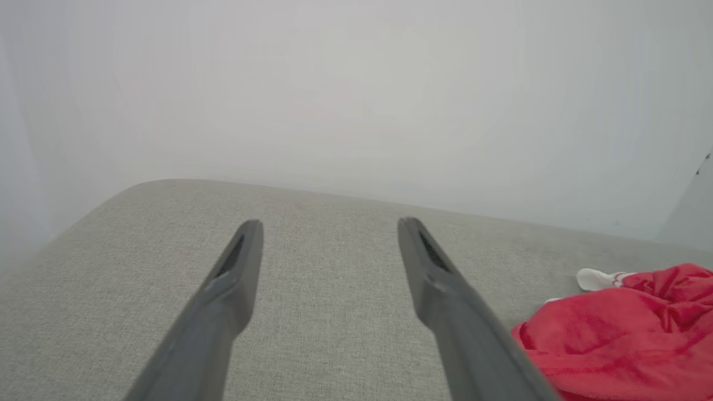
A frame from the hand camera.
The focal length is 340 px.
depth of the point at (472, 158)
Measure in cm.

I'd estimate 65.1 centimetres.

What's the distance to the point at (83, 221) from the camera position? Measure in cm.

About 38.2 centimetres from the camera.

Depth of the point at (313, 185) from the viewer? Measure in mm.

The point at (313, 185) sits about 650 millimetres away.

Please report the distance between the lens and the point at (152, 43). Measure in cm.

The camera is 52.4 centimetres from the point at (152, 43).

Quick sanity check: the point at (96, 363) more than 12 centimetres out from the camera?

Yes.

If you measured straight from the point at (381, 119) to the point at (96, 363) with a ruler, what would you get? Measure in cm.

Roughly 50.8 centimetres in a straight line.

